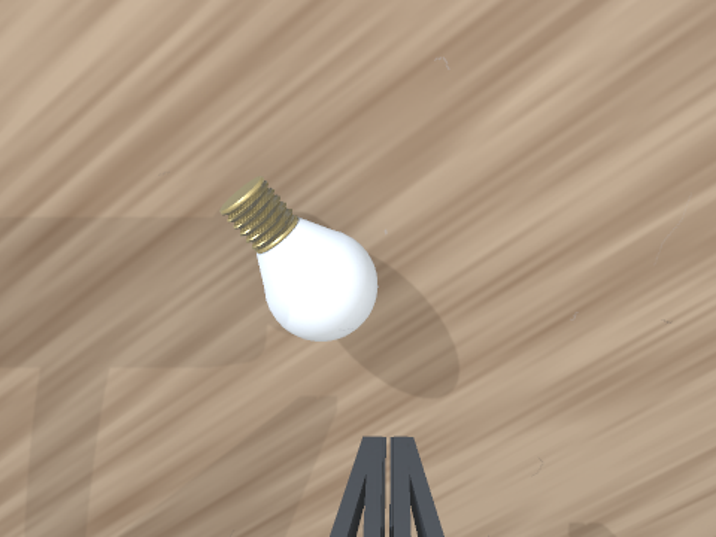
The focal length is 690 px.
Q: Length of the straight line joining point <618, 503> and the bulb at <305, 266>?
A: 12.3 cm
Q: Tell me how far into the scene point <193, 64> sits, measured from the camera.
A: 14.5 cm
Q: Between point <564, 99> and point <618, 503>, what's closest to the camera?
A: point <564, 99>
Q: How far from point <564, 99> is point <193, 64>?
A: 7.8 cm
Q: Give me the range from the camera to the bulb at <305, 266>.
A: 14.2 cm
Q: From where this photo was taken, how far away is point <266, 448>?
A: 19.3 cm
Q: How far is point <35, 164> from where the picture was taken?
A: 15.7 cm
